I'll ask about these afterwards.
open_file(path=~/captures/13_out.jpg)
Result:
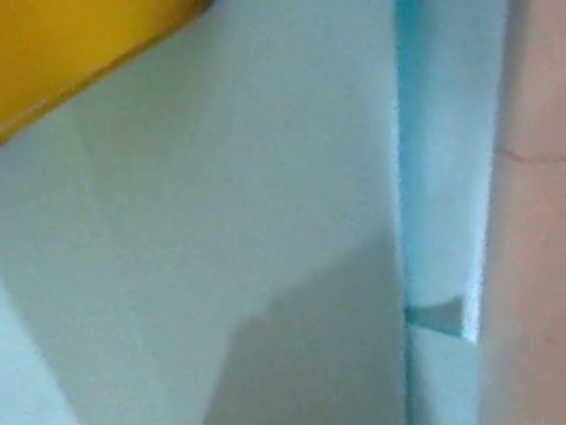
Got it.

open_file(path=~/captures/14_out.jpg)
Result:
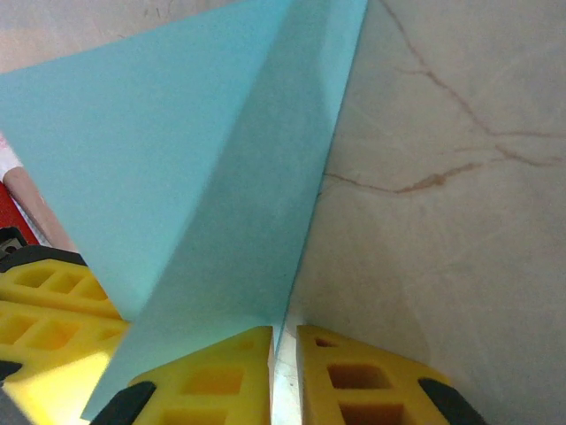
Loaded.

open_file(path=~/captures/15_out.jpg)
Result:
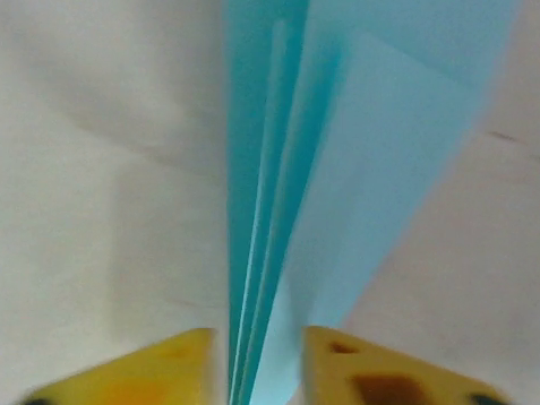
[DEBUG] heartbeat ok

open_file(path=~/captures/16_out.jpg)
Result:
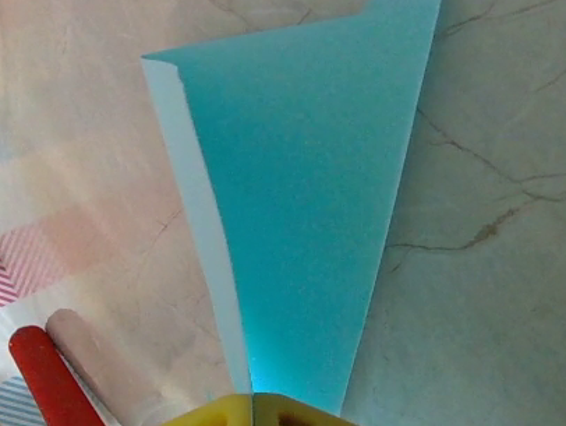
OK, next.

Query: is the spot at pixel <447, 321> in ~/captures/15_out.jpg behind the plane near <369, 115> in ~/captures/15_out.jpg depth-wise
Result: yes
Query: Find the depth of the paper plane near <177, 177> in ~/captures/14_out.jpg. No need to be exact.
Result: 7 cm
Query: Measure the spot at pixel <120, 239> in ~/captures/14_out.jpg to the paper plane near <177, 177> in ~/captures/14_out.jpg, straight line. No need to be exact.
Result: 3 cm
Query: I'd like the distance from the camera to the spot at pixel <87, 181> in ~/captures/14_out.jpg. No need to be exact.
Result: 8 cm
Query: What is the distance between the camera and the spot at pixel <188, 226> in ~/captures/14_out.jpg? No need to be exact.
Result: 8 cm
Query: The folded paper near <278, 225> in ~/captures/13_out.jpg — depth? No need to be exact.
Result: 7 cm
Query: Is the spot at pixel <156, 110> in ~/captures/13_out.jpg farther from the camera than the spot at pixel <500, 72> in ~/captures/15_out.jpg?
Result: no
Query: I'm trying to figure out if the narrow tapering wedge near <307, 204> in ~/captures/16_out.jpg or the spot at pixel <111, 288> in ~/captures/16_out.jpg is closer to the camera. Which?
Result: the narrow tapering wedge near <307, 204> in ~/captures/16_out.jpg
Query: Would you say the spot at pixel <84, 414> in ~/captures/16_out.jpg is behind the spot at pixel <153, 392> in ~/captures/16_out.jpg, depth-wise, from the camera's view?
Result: yes
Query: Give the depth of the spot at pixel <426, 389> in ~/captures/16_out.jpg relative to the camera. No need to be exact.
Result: 12 cm
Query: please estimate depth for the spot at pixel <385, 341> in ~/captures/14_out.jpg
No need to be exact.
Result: 7 cm
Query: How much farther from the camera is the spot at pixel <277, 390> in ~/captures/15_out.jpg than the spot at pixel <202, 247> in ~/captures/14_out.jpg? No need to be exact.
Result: 5 cm
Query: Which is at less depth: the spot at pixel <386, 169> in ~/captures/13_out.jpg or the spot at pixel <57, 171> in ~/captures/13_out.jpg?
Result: the spot at pixel <386, 169> in ~/captures/13_out.jpg
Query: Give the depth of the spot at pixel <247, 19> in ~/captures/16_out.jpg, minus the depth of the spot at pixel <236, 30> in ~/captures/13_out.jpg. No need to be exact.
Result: 4 cm
